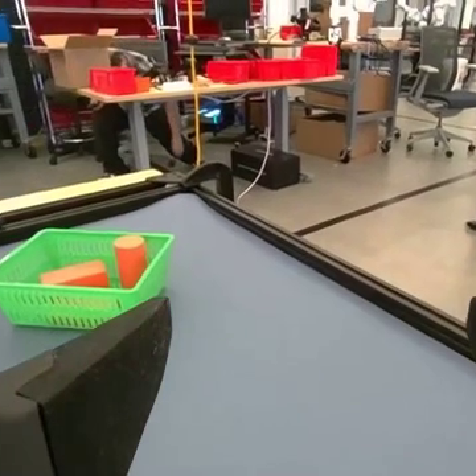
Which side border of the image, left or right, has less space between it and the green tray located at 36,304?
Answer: Left.
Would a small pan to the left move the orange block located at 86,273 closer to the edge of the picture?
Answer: No.
